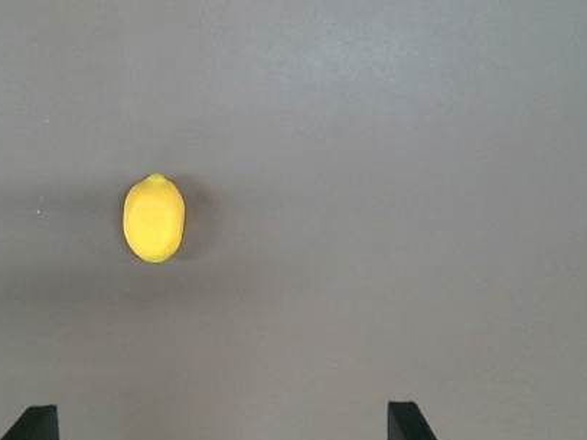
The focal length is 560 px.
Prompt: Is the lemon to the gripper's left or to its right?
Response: left

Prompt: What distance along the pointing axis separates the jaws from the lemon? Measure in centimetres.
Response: 39.7

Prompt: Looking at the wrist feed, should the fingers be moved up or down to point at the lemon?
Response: up

